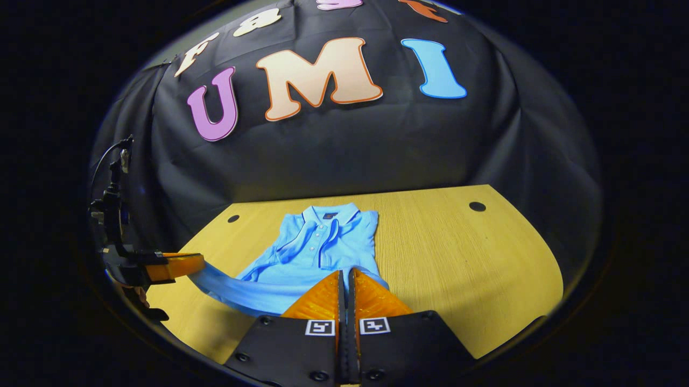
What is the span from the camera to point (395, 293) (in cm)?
23.5

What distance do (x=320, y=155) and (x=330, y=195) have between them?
166 mm

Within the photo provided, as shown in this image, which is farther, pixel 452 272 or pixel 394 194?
pixel 394 194

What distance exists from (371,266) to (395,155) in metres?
0.370

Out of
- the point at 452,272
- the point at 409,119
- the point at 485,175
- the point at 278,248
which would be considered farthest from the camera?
the point at 485,175

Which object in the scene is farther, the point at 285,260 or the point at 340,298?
the point at 285,260

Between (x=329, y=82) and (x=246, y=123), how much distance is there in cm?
30.0

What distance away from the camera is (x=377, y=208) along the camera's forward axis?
489 mm

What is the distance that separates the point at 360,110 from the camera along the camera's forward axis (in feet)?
1.398

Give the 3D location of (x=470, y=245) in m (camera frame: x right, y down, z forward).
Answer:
(0.266, 0.116, 0.281)

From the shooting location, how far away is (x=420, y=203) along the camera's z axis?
1.542ft

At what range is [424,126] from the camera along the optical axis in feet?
1.410

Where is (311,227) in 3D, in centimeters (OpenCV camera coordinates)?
(-8.7, 8.7, 43.0)

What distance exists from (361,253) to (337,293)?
23.3 cm

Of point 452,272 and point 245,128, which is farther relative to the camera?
point 245,128

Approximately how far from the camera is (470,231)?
317 mm

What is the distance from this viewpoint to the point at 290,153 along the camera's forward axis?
0.514 m

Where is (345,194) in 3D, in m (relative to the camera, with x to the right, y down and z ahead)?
(0.001, -0.012, 0.591)

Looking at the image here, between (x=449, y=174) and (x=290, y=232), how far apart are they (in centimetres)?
54.8

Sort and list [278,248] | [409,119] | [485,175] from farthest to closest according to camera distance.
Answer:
[485,175] → [409,119] → [278,248]

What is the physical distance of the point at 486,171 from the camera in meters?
0.488

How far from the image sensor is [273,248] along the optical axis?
366 mm

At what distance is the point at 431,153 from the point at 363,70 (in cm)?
35.8
